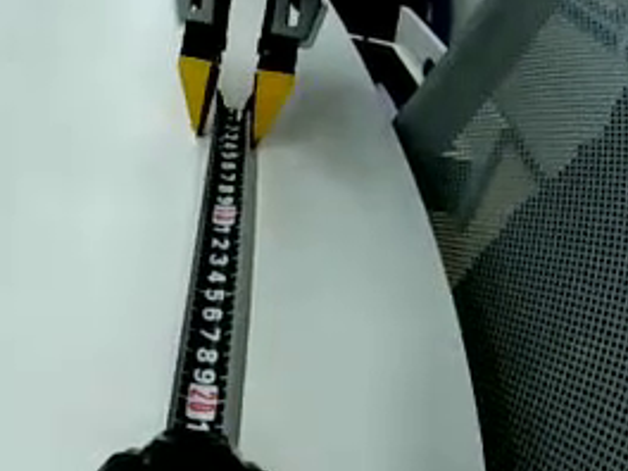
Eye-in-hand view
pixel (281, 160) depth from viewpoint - 303 mm
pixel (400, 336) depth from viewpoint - 224 mm
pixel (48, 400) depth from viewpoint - 161 mm
